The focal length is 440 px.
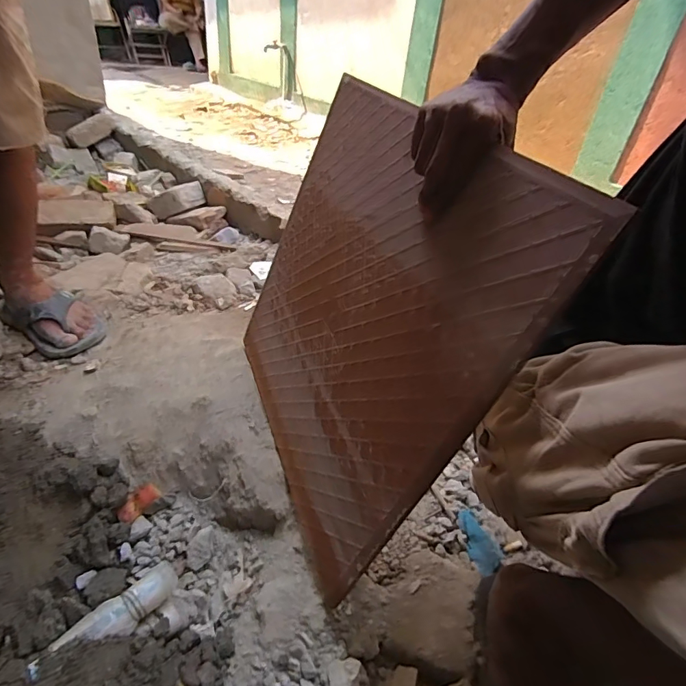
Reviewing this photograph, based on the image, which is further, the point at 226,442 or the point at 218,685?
the point at 226,442

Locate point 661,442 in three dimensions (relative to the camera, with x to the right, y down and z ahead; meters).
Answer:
(0.159, 0.050, 0.221)

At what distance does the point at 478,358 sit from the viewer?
0.354m

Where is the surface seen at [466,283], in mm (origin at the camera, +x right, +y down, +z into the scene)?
(104, -50, 371)

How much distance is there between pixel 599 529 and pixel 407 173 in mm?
377

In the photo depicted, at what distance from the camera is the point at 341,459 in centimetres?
50.2

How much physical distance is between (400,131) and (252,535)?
55.2cm

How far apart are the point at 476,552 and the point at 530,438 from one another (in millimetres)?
339

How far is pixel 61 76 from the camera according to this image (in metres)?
1.771

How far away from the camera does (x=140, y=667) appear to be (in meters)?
0.454

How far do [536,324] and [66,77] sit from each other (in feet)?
7.259

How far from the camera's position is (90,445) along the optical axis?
0.649 m

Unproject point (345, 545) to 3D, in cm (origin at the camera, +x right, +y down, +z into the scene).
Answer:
(0.3, 21.9, 47.8)

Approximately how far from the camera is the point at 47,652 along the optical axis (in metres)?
0.446

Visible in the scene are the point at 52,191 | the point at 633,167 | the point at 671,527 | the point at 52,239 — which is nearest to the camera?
the point at 671,527

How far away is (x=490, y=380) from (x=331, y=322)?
0.257m

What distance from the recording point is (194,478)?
0.643m

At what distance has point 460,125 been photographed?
14.41 inches

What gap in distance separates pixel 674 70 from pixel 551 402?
94.03 inches

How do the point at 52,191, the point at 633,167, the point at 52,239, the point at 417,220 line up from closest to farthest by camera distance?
the point at 417,220 → the point at 52,239 → the point at 52,191 → the point at 633,167

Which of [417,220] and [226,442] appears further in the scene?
[226,442]

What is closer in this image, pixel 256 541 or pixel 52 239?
pixel 256 541

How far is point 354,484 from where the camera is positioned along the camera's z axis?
47.5cm
